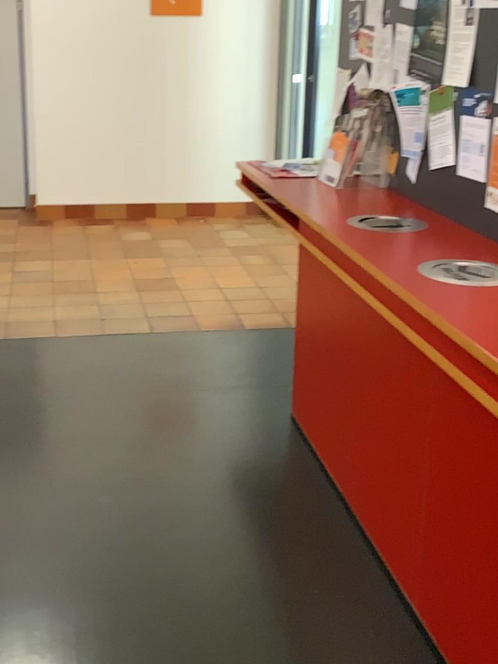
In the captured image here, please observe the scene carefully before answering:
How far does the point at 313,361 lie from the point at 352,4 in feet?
5.75

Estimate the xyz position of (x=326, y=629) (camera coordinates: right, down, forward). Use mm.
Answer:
(206, 791, 2563)

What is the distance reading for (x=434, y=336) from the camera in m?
2.30

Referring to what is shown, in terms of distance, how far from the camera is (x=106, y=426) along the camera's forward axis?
368cm

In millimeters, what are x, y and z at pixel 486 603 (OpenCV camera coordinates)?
(522, 595, 2124)

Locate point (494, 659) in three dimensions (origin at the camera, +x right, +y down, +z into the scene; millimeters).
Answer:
(533, 708, 2106)

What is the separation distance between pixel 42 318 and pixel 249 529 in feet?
7.35

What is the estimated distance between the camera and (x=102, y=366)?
4265 millimetres

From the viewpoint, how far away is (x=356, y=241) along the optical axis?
297 cm

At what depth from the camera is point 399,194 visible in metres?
3.61

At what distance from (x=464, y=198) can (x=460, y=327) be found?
1176 millimetres

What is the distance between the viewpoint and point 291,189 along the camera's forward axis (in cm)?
381

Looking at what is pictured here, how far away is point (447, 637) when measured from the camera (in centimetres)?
237

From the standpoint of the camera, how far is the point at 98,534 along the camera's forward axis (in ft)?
9.69

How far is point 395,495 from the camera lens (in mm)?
2644
